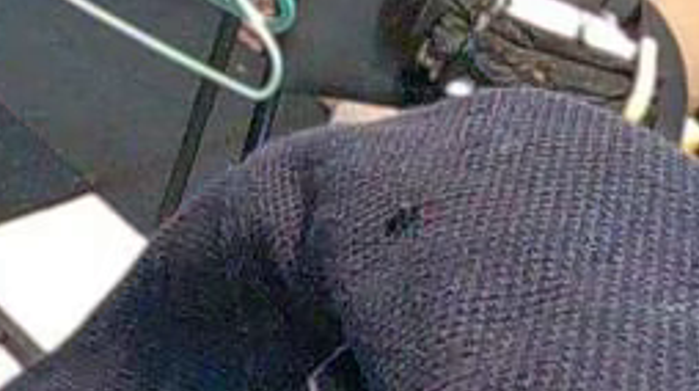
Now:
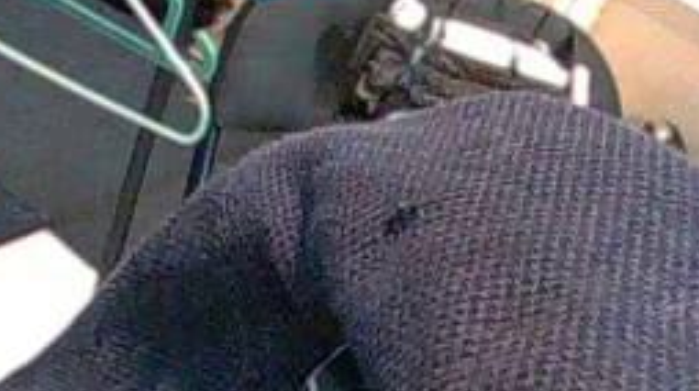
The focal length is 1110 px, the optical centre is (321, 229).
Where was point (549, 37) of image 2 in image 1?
[616, 8]
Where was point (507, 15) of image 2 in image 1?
out of view
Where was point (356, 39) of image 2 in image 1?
[420, 5]
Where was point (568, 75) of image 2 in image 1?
[635, 47]
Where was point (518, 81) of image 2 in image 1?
[584, 52]
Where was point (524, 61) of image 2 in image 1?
[591, 31]
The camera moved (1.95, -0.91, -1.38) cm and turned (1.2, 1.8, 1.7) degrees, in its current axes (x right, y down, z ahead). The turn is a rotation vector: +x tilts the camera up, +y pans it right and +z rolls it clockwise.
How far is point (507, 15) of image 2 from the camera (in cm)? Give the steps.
In image 1: out of view, so can't triangulate
Depth by eye ≈ 104.7 cm
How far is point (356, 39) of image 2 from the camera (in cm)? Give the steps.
In image 1: (420, 5)
Lens distortion: small
With the camera's turn undone = (420, 5) rotated by (-1.2, -1.8, -1.7) degrees = (378, 27)
Shift in x = 378 - 356 = 22 px
Pixels from centre = 378 - 321 = 57 px
Depth = (focal length × move right - pixels from centre × move ahead) / shift = (1110 × 1.95 - 57 × (-1.38)) / 22 = (2164.5 - (-78.66)) / 22 = 2243.16 / 22 = 102.0 cm
